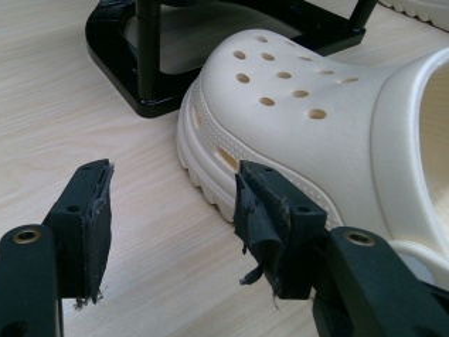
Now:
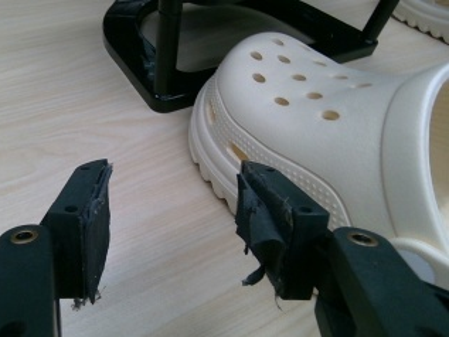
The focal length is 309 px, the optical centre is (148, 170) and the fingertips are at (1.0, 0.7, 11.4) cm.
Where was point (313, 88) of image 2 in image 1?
[299, 86]
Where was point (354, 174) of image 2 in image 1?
[345, 175]
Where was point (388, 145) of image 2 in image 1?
[378, 143]
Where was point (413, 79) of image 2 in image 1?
[400, 71]
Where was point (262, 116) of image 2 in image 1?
[248, 118]
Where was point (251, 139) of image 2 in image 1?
[238, 142]
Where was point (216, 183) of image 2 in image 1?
[206, 188]
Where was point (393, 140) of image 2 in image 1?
[382, 139]
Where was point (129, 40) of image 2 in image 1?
[113, 45]
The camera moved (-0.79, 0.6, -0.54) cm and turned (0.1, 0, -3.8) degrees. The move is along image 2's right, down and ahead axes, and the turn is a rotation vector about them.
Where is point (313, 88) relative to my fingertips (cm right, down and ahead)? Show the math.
Match in image 1: (299, 86)
Lens distortion: small
Without the rotation = (299, 86) rotated by (-0.1, 0, 3.8) degrees = (304, 97)
Disparity in x = 304 - 313 = -9 px, too small to triangulate
Depth: about 16.9 cm
Right of the camera = (x - centre x) * depth / focal length = (313 - 148) * 16.9 / 309 = 9.0 cm
Down from the camera = (y - centre y) * depth / focal length = (88 - 170) * 16.9 / 309 = -4.5 cm
Offset = (right, down, depth) - fingertips = (9.0, -4.5, 16.9) - (1.0, 0.7, 11.4) = (8.0, -5.2, 5.5) cm
If I closed now, would that point be between the fingertips? no
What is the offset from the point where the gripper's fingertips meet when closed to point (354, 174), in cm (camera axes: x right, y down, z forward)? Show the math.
Match in image 1: (345, 175)
Lens distortion: small
Without the rotation = (345, 175) rotated by (-0.1, 0, 3.8) degrees = (344, 189)
Disparity in y = 189 - 174 = 15 px
Pixels from centre = 189 - 170 = 19 px
Depth = (focal length * move down - pixels from centre * move ahead) / disparity = (309 * 0.6 - 19 * (-0.54)) / 15 = (185.4 - (-10.26)) / 15 = 195.66 / 15 = 13.0 cm
Right of the camera = (x - centre x) * depth / focal length = (354 - 148) * 13.0 / 309 = 8.7 cm
Down from the camera = (y - centre y) * depth / focal length = (174 - 170) * 13.0 / 309 = 0.2 cm
Offset = (right, down, depth) - fingertips = (8.7, 0.2, 13.0) - (1.0, 0.7, 11.4) = (7.7, -0.5, 1.6) cm
If I closed now, would that point be between the fingertips? no
